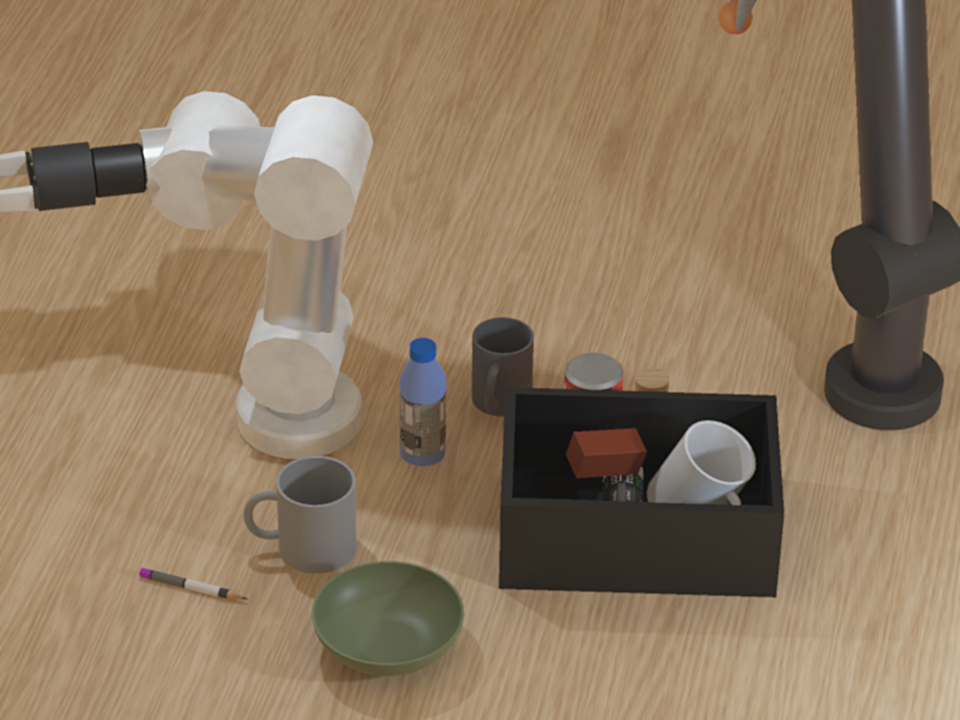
Prompt: please estimate depth for the block at [606, 453]
Response: 335 centimetres

Prompt: please estimate depth for the bowl at [388, 617]
Response: 330 centimetres

Prompt: please estimate depth for pixel [925, 645]
Response: 328 centimetres

